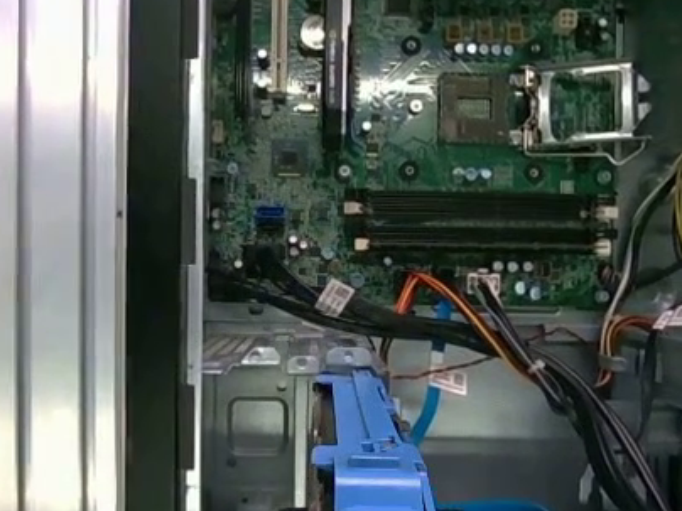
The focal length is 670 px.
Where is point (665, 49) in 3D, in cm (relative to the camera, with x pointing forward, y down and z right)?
(36.9, -11.1, 17.6)

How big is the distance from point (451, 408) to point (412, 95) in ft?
0.638

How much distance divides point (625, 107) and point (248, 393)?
27.7cm

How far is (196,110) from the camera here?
0.248 m

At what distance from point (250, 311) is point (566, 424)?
0.211m

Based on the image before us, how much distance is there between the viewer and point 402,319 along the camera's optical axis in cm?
33.7

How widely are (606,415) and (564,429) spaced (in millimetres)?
95

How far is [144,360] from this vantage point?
239mm

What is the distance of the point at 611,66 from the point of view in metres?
0.391

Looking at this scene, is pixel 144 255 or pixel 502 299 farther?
pixel 502 299

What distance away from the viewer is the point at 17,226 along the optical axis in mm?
410

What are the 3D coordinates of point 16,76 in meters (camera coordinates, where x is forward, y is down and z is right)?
(0.412, -0.111, -0.201)

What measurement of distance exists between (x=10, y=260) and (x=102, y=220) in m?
0.062

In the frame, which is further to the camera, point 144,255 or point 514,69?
point 514,69

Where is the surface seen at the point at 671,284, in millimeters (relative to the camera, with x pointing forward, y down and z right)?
(413, 18, 202)

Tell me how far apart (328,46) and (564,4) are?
0.548 feet

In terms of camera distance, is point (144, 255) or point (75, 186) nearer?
point (144, 255)

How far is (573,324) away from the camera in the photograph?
0.412m

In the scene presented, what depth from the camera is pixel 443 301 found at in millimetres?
367

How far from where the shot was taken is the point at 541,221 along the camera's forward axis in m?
0.400

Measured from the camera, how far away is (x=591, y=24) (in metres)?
0.409
